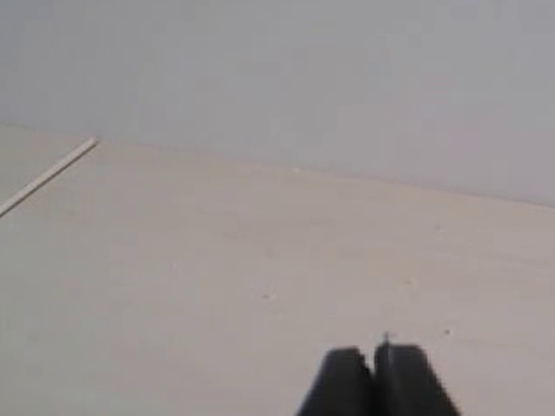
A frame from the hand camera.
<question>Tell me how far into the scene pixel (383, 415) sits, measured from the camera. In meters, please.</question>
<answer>0.096 meters.</answer>
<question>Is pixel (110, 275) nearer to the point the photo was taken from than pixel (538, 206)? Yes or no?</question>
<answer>Yes.</answer>
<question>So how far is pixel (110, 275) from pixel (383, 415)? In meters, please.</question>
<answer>Around 0.509 meters.</answer>
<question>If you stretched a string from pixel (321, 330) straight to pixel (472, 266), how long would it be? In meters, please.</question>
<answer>About 0.138 meters.</answer>
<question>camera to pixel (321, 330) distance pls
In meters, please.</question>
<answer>That's 0.536 meters.</answer>
